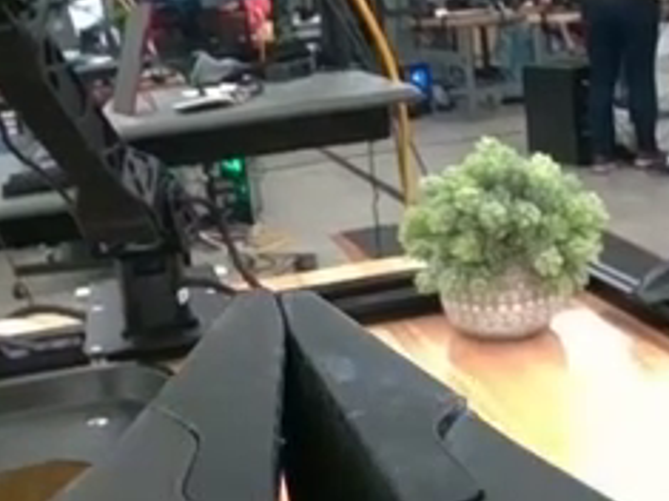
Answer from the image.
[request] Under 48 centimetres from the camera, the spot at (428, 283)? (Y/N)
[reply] N
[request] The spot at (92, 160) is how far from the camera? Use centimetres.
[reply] roughly 64.6 centimetres
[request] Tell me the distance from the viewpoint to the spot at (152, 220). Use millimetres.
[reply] roughly 722 millimetres
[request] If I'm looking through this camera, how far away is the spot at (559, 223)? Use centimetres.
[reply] roughly 68.0 centimetres
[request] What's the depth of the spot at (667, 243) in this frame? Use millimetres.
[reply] roughly 3818 millimetres
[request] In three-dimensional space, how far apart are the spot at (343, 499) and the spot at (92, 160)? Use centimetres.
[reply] roughly 59.7 centimetres
